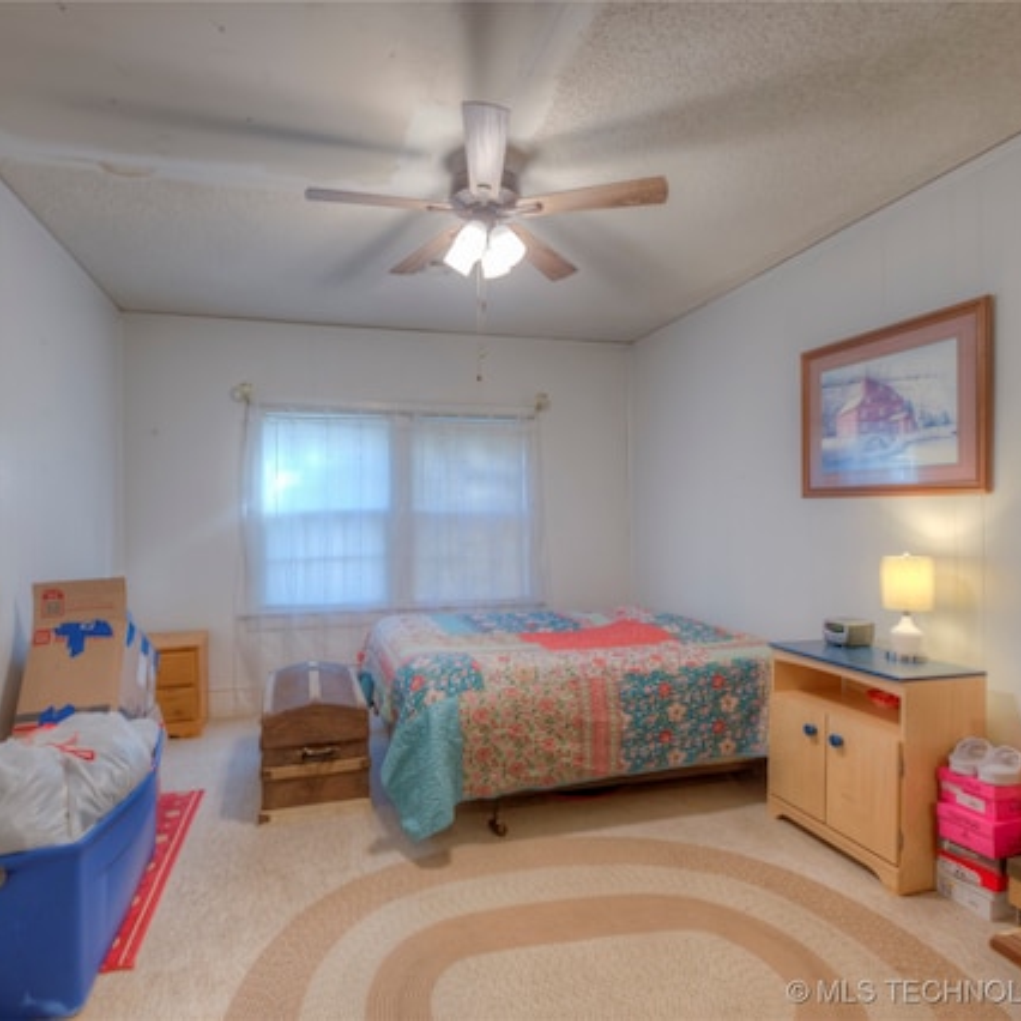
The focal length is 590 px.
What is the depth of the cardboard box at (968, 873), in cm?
191.0
